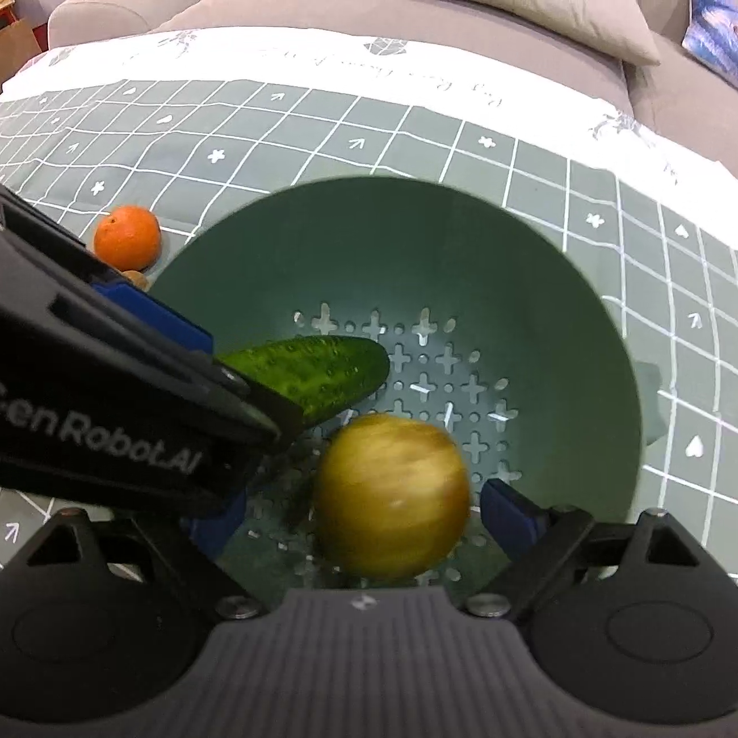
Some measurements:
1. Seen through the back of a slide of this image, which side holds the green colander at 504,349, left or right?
left
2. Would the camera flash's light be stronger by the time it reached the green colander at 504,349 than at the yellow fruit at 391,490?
no
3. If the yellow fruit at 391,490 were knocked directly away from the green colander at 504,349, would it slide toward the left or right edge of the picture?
left
